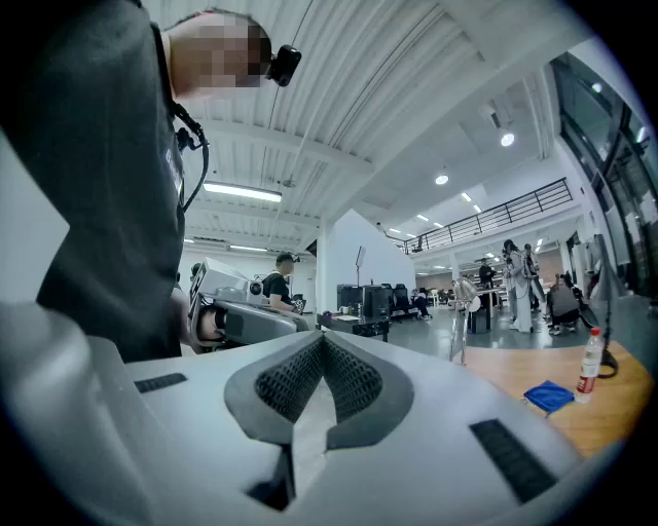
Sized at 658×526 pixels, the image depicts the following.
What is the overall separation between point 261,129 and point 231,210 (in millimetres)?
1979

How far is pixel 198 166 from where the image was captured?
66.71 inches

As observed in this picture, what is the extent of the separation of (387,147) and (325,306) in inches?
107.83

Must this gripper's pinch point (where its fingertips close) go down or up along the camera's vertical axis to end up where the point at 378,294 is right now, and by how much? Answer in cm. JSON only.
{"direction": "down", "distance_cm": 78.2}

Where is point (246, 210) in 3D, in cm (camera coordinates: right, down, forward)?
(-171.1, -104.2, 292.1)

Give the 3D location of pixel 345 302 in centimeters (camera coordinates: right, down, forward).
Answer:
(35.0, 86.0, 306.2)

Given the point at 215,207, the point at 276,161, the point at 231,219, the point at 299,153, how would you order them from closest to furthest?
the point at 299,153, the point at 276,161, the point at 215,207, the point at 231,219

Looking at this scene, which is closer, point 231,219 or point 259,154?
point 259,154

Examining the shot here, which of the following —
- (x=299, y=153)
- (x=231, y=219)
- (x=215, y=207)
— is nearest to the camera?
(x=299, y=153)

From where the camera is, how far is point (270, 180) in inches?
87.11

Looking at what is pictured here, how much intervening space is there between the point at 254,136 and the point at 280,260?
4.781 feet

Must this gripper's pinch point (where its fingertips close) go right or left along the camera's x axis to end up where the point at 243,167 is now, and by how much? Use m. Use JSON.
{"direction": "left", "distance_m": 1.231}

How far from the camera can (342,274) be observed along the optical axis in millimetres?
3330

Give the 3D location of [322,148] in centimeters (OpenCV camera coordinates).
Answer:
(-7.5, -133.2, 161.3)

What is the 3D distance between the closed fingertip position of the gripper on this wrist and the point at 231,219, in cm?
419.6

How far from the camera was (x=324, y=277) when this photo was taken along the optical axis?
3.053 metres

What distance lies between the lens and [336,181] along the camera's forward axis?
2.314m

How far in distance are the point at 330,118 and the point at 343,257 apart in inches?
102.60

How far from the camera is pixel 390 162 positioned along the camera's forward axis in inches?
63.37

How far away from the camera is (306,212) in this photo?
3.254 metres

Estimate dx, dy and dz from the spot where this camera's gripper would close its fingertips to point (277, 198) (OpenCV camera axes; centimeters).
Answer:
(-76.1, -97.0, 205.5)

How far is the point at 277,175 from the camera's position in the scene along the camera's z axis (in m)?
2.112

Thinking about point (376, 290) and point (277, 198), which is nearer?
point (277, 198)

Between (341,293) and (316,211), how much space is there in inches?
71.28

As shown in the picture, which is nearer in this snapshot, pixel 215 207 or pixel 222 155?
pixel 222 155

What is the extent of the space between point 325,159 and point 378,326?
6.661ft

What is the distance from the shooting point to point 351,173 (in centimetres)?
212.2
